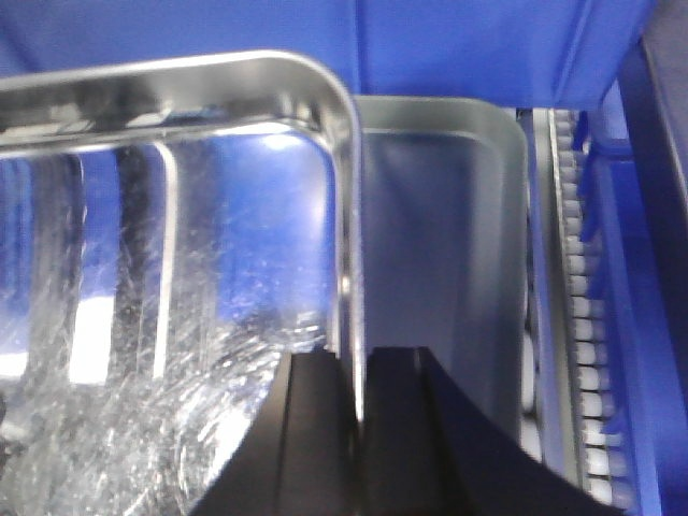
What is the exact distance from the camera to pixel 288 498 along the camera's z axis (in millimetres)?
75

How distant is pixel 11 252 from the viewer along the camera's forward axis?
0.697 feet

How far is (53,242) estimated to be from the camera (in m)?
0.215

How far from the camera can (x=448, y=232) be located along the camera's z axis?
10.09 inches

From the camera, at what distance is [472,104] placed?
0.273m

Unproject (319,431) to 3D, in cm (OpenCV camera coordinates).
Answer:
(-0.4, 3.3, 9.1)

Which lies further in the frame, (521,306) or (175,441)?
(521,306)

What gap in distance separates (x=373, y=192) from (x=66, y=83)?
0.144 m

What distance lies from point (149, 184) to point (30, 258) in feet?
0.196

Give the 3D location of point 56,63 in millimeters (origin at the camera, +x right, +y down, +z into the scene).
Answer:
(-159, -98, 294)

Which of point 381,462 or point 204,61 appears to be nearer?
point 381,462

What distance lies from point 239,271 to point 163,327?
3.5 cm

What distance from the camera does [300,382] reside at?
0.104 meters

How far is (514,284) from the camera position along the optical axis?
9.42 inches

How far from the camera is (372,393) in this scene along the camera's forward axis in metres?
0.101

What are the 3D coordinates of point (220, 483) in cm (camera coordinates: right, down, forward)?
(-1.8, 3.5, 7.6)

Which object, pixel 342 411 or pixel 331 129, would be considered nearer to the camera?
pixel 342 411

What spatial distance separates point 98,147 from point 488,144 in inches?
7.29

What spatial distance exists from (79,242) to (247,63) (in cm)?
10.1

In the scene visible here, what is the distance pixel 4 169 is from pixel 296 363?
0.574 feet

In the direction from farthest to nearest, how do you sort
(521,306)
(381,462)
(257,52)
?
(521,306) → (257,52) → (381,462)

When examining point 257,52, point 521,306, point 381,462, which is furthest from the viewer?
point 521,306

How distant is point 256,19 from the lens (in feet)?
0.847
